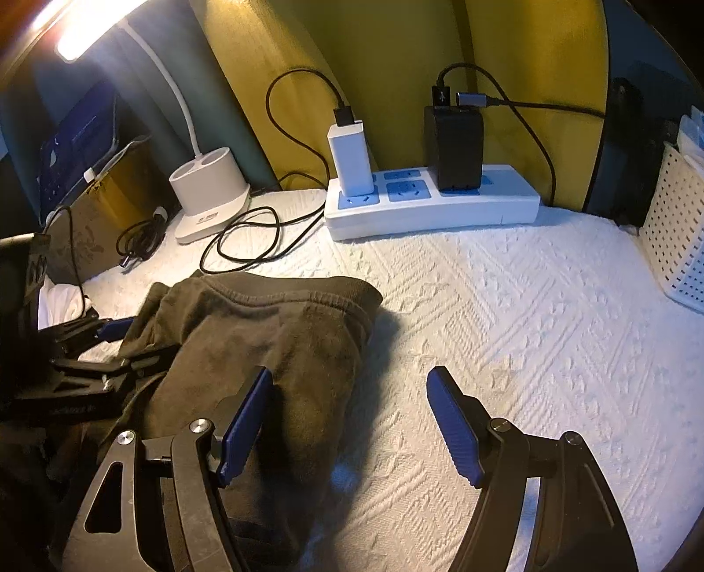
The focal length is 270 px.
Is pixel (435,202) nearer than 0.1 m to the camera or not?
No.

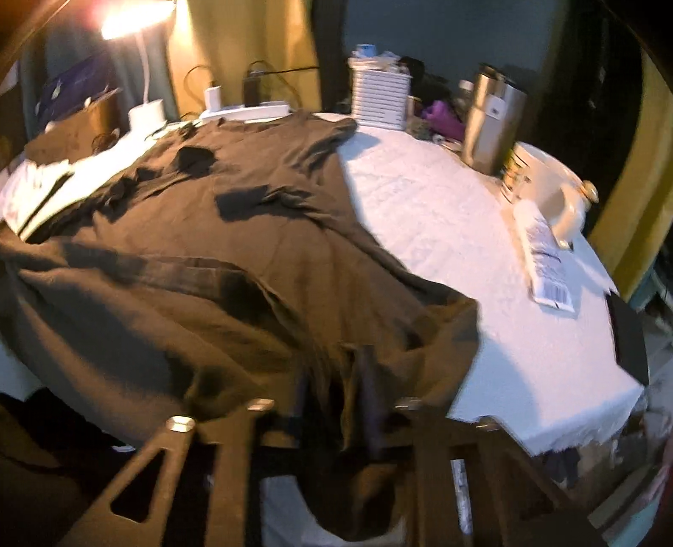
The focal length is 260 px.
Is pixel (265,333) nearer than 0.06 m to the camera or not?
No.

